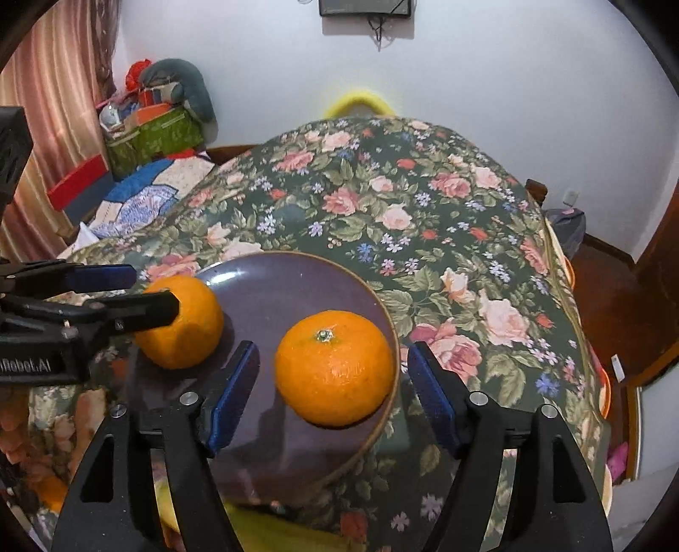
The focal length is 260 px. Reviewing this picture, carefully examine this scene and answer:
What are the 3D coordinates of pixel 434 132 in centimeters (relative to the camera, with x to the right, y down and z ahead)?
(19.6, -28.4, 41.3)

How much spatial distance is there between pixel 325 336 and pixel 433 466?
0.334ft

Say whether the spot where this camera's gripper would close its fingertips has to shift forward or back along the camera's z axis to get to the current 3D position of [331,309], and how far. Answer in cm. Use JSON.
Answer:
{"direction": "forward", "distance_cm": 5.9}

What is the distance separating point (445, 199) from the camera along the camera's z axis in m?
0.32

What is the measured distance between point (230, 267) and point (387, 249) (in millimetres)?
155

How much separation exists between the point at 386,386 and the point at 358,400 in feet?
0.06

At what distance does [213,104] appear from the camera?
118.2 centimetres

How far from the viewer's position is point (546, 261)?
25.7 centimetres

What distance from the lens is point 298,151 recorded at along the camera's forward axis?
41.1cm

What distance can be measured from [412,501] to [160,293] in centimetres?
17.6

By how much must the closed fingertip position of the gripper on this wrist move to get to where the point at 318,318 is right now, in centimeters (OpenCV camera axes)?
(-0.8, -1.7, 1.0)

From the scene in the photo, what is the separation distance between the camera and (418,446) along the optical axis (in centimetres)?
12.5

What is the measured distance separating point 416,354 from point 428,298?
116 millimetres

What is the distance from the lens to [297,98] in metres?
1.10

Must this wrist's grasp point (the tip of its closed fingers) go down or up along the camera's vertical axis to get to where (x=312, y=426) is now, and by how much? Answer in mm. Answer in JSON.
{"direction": "down", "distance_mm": 46}

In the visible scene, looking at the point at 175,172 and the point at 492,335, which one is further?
the point at 175,172

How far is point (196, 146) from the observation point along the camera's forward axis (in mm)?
1340

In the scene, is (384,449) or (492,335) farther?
(492,335)

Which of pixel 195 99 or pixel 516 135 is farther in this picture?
pixel 195 99

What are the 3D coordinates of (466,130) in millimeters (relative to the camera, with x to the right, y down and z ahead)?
(648, -728, 990)

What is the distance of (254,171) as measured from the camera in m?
0.41

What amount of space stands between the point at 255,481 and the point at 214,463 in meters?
0.03

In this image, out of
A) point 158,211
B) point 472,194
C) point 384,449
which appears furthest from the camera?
point 158,211

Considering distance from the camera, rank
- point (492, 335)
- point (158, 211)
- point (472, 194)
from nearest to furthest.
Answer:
point (492, 335) < point (472, 194) < point (158, 211)

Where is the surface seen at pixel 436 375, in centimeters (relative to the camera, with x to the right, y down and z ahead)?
(3.7, 3.3, 8.3)

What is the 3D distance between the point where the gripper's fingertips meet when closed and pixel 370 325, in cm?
2.4

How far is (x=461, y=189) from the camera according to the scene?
330 millimetres
